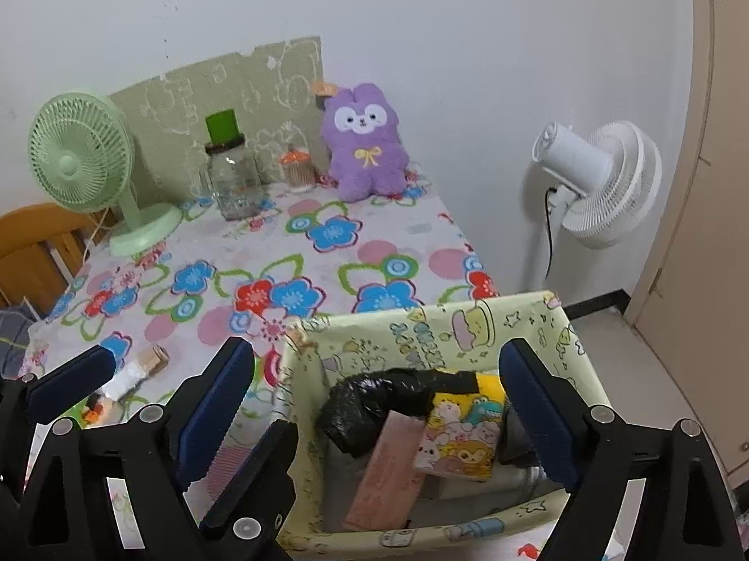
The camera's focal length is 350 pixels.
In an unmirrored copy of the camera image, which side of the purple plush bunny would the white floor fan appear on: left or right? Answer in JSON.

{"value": "right"}

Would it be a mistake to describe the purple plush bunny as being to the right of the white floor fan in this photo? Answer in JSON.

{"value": "yes"}

